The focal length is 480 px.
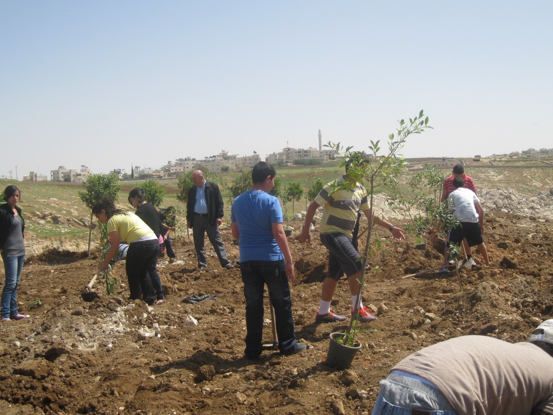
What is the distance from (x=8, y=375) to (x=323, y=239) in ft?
10.5

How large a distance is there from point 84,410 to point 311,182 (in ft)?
52.2

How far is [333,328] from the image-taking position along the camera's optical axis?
5.32 meters

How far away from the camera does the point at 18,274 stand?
245 inches

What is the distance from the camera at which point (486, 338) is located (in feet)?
6.72

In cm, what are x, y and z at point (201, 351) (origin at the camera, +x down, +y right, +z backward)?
(144, -75, -477)

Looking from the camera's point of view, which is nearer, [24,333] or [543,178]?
[24,333]

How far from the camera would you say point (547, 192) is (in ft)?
90.5

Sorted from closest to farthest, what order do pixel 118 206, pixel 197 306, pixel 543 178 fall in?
pixel 197 306, pixel 118 206, pixel 543 178

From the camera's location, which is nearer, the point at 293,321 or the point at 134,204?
the point at 293,321

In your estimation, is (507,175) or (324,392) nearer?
(324,392)

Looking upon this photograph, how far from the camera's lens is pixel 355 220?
5237mm

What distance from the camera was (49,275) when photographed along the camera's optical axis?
9583mm

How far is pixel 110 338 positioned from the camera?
5.20 meters

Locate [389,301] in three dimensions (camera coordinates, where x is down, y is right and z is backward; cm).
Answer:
(125, 149, -636)

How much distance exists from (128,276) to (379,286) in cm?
374

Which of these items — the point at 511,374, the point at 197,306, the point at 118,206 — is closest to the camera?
the point at 511,374

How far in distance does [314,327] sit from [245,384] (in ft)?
5.06

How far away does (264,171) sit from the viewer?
14.6ft

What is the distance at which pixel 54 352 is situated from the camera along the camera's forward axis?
14.9 ft

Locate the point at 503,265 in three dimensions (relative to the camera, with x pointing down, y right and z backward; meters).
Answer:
(0.95, 3.71, -7.82)

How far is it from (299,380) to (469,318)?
2056mm

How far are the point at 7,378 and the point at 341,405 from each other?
8.87 feet
